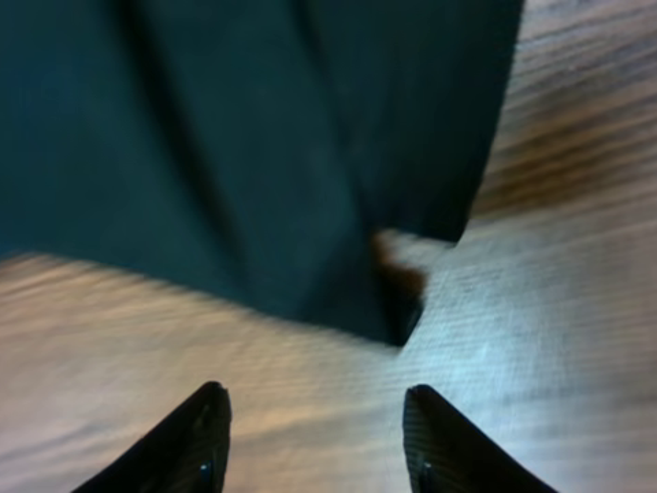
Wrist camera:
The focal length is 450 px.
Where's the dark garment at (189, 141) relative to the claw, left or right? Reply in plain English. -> Going by the photo, left.
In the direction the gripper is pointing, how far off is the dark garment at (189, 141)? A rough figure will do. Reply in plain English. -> Still 7 cm.
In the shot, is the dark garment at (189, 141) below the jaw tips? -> No.
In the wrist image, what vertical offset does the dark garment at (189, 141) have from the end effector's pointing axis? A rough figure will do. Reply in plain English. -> Roughly 4 cm up.
